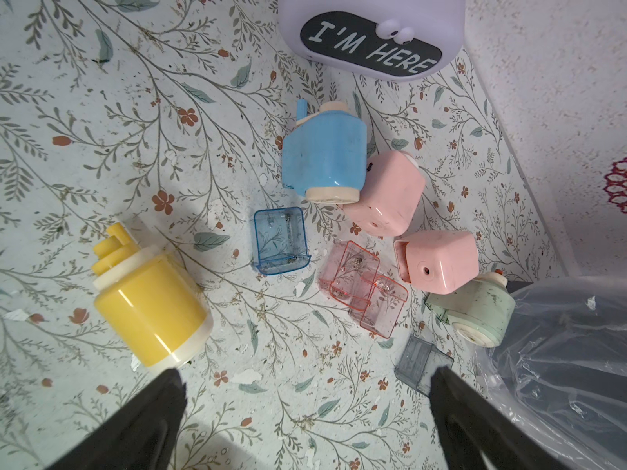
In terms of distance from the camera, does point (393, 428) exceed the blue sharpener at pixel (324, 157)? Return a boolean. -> True
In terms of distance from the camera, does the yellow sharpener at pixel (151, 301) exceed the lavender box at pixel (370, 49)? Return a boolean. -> False
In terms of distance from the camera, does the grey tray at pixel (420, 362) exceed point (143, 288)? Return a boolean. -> True
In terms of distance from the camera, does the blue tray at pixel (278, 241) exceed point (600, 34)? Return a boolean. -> False
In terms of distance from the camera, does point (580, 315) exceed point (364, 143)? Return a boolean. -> True
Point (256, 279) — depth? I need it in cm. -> Estimated at 27.0 centimeters.
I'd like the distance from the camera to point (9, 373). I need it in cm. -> 19.4 centimeters.
